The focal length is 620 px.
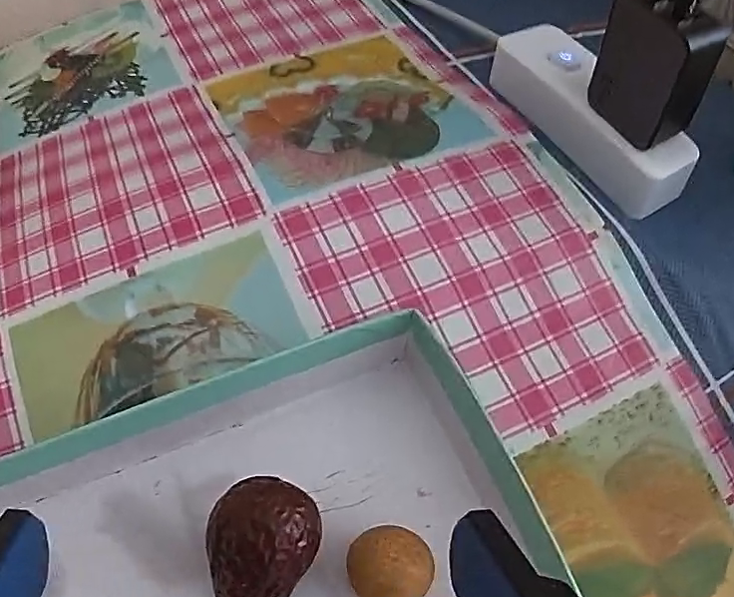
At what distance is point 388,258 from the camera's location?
0.246 m

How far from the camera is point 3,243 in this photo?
247mm

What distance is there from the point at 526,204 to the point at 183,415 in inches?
6.61

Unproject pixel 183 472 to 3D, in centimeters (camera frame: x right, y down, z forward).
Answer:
(-6.3, 6.0, 19.8)

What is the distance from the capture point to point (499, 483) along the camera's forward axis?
184 millimetres

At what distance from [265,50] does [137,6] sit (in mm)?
113

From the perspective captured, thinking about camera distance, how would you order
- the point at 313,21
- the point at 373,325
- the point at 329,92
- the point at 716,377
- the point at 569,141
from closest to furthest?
the point at 373,325, the point at 716,377, the point at 569,141, the point at 329,92, the point at 313,21

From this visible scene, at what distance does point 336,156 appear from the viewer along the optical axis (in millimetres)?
273

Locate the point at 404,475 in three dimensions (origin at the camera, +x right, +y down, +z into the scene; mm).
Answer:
(14, 59, 201)

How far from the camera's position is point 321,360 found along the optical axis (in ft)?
0.667

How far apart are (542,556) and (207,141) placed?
0.232 meters

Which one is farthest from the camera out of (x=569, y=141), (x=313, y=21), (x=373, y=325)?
(x=313, y=21)

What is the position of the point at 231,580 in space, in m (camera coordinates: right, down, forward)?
(-0.037, 0.081, 0.159)

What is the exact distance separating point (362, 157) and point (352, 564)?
0.175 m

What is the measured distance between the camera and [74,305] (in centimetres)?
22.7

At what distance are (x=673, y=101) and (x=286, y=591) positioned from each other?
0.795 feet

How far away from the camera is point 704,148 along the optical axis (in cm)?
30.9

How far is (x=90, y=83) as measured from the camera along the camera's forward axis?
0.325 meters

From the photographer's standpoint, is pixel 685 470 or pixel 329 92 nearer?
pixel 685 470

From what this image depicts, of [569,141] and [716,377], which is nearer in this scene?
[716,377]

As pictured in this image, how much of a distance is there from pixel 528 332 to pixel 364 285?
67 mm

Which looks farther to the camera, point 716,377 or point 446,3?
point 446,3

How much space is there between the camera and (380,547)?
16.8cm
